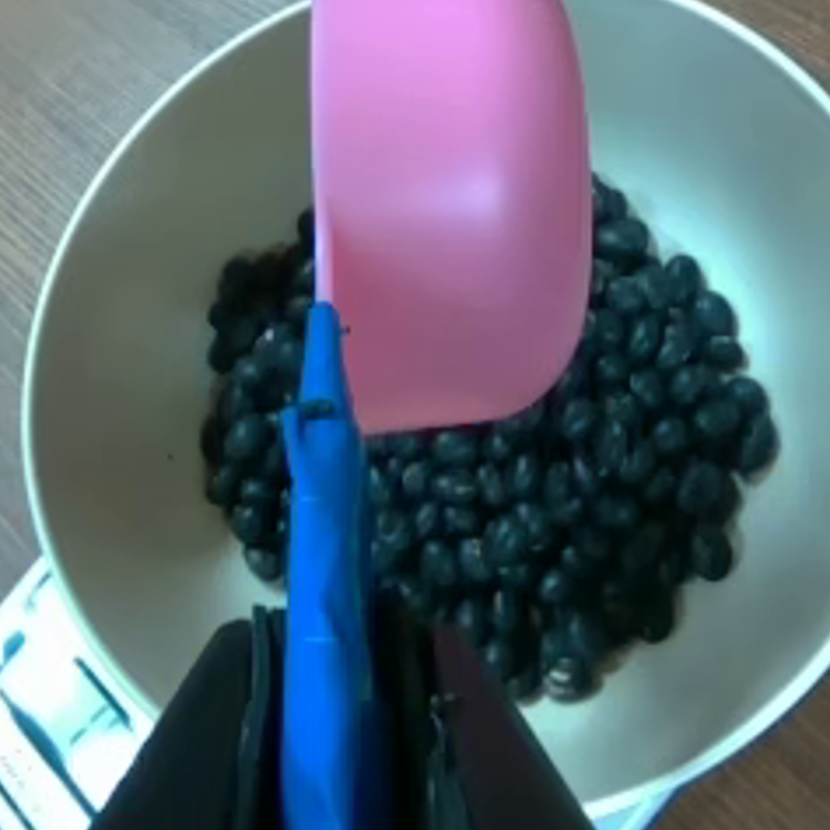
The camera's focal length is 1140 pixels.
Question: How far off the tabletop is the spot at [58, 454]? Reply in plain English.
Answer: The spot at [58, 454] is 9.6 cm above the tabletop.

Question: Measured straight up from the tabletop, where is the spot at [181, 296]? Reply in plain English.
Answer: The spot at [181, 296] is 7.0 cm above the tabletop.

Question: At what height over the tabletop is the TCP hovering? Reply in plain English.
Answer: To bring its tips level with the tabletop, the hand must descend 19.8 cm.

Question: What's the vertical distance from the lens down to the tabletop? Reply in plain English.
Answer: The camera is 29.4 cm above the tabletop.

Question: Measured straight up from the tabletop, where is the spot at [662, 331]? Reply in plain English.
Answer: Relative to the tabletop, the height of the spot at [662, 331] is 4.8 cm.

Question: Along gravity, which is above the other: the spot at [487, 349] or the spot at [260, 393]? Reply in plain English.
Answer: Of the spot at [487, 349] and the spot at [260, 393], the spot at [487, 349] is higher.

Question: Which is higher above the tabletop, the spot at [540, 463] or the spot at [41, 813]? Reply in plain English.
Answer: The one that's higher is the spot at [540, 463].

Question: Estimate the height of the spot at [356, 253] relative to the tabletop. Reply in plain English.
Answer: Relative to the tabletop, the height of the spot at [356, 253] is 17.3 cm.

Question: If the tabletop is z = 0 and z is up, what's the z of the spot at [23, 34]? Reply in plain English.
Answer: The spot at [23, 34] is 0.0 cm above the tabletop.

